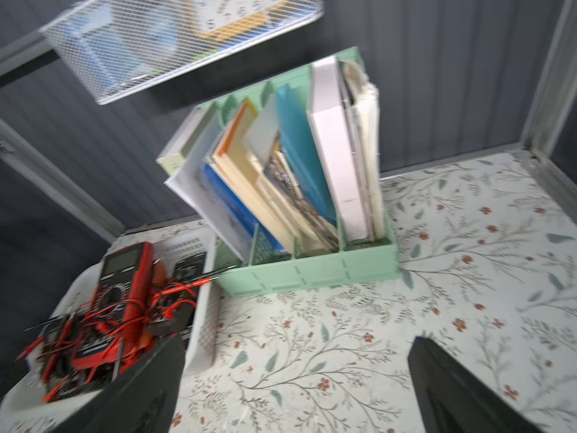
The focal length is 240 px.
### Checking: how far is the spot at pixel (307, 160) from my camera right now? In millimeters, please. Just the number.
390

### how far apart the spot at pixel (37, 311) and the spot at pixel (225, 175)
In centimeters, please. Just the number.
66.1

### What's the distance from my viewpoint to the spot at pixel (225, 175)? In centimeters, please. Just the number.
38.9

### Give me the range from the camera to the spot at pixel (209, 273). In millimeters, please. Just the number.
449

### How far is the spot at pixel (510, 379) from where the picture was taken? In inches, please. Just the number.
11.7

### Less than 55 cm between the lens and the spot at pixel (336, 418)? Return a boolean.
True

